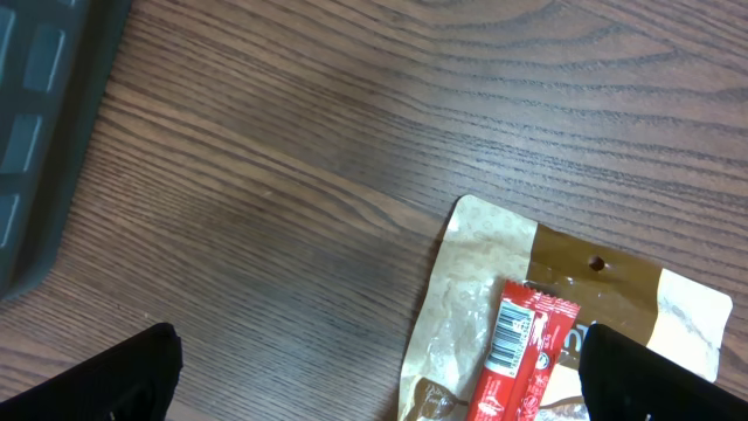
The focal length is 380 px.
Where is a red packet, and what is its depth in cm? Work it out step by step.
Pixel: (535, 317)
Edge pixels: (490, 351), (551, 371)
Size in pixels = √((551 - 490)² + (371 - 351)²) = 64 px
Physical size ≈ 2.9 cm
Distance from the camera = focal length · physical size / size in pixels = 380 · 2.9 / 64 = 17.2 cm
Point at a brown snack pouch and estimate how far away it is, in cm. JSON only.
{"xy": [669, 311], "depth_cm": 19.0}
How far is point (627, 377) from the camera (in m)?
0.072
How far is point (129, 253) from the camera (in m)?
0.213
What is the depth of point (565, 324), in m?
0.171
